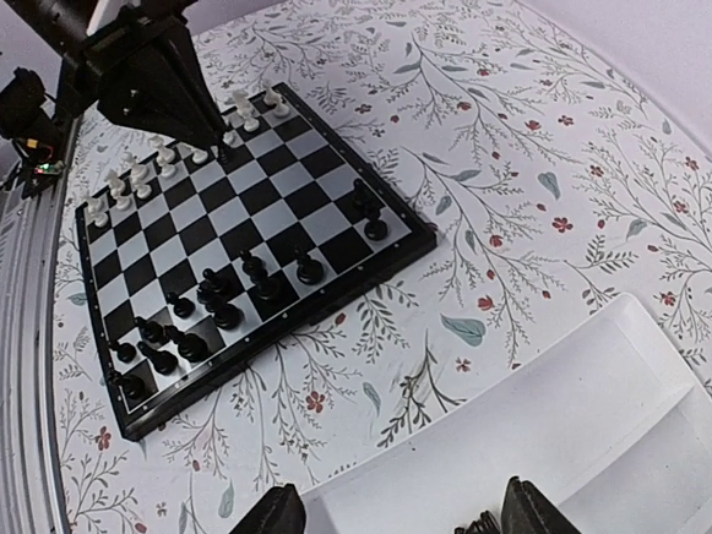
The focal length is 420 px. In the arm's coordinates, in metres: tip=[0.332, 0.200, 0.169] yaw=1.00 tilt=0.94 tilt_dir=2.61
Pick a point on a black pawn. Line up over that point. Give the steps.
Black pawn: at (184, 306)
Where the gripper would land: (415, 501)
Gap right in the image: about -0.167 m
Gap up in the image: about 0.133 m
Image right, in the arm's axes = (cos(yaw), sin(yaw)) = (cos(1.00), sin(1.00)) = (0.540, 0.841)
Image up, in the arm's axes = (-sin(yaw), cos(yaw)) = (-0.841, 0.540)
Move = gap right * image right + gap up * image up = -0.167 * (0.540, 0.841) + 0.133 * (-0.841, 0.540) = (-0.202, -0.069) m
New position = tip + move = (0.332, 0.200) + (-0.202, -0.069) = (0.130, 0.131) m
Length of the move = sqrt((-0.202)^2 + (-0.069)^2) = 0.213 m
Lined up before the move (within 0.02 m)? 0.213 >= 0.02, so no
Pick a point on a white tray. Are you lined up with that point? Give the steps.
White tray: at (605, 421)
Where the gripper would land: (415, 501)
Gap right in the image: about 0.129 m
Gap up in the image: about 0.039 m
Image right, in the arm's axes = (cos(yaw), sin(yaw)) = (cos(1.00), sin(1.00)) = (0.540, 0.841)
Image up, in the arm's axes = (-sin(yaw), cos(yaw)) = (-0.841, 0.540)
Move = gap right * image right + gap up * image up = 0.129 * (0.540, 0.841) + 0.039 * (-0.841, 0.540) = (0.037, 0.130) m
New position = tip + move = (0.332, 0.200) + (0.037, 0.130) = (0.369, 0.330) m
Length of the move = sqrt(0.037^2 + 0.130^2) = 0.135 m
Lined up (within 0.02 m)? 0.135 >= 0.02, so no
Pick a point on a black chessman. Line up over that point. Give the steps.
Black chessman: at (164, 361)
Where the gripper would land: (415, 501)
Gap right in the image: about -0.174 m
Gap up in the image: about 0.088 m
Image right, in the arm's axes = (cos(yaw), sin(yaw)) = (cos(1.00), sin(1.00)) = (0.540, 0.841)
Image up, in the arm's axes = (-sin(yaw), cos(yaw)) = (-0.841, 0.540)
Move = gap right * image right + gap up * image up = -0.174 * (0.540, 0.841) + 0.088 * (-0.841, 0.540) = (-0.168, -0.099) m
New position = tip + move = (0.332, 0.200) + (-0.168, -0.099) = (0.164, 0.101) m
Length of the move = sqrt((-0.168)^2 + (-0.099)^2) = 0.195 m
Lined up before the move (within 0.02 m)? 0.195 >= 0.02, so no
